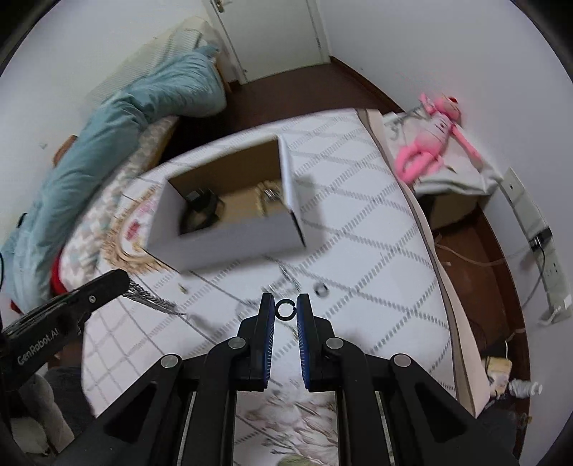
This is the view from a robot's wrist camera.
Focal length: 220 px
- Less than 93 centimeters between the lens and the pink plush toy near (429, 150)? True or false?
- true
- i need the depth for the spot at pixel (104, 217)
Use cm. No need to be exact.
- 42 centimeters
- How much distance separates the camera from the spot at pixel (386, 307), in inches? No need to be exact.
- 7 inches
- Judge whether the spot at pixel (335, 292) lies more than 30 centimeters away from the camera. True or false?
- false
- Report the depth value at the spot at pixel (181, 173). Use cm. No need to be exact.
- 27 centimeters
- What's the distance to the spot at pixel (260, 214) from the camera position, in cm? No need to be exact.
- 27 centimeters
